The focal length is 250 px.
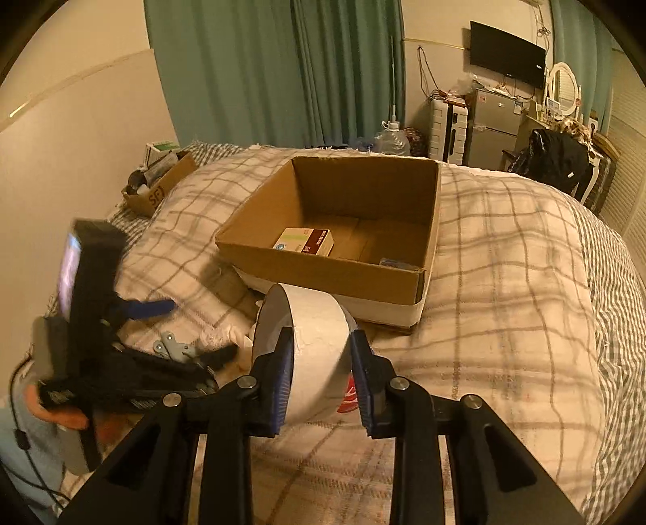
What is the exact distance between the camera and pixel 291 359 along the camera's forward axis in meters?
0.096

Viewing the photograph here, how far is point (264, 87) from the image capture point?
1.337m

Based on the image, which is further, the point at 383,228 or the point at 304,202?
the point at 304,202

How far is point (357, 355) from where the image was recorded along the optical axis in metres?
0.094

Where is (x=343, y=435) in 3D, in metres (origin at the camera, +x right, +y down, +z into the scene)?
(0.016, 0.124, 0.157)

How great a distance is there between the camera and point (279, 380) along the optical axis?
3.01 inches

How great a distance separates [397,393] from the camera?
0.225 ft

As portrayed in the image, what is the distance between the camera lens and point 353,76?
171.7 centimetres

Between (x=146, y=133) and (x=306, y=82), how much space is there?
1753 millimetres

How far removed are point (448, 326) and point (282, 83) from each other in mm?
2052

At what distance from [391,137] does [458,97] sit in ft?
2.361

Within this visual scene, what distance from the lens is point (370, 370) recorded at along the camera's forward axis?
8.3 cm

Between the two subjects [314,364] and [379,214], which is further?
[379,214]

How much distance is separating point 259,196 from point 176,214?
188mm

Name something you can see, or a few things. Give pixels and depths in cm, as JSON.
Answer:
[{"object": "small carton", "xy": [305, 241], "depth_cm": 33.3}, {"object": "open cardboard box", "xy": [323, 267], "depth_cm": 20.7}, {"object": "white lid", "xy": [313, 339], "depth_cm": 10.4}, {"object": "plaid blanket", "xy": [505, 283], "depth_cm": 22.4}]

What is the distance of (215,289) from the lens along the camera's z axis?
304 millimetres

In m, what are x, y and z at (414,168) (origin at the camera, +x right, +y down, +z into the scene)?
(0.117, -0.131, 0.283)
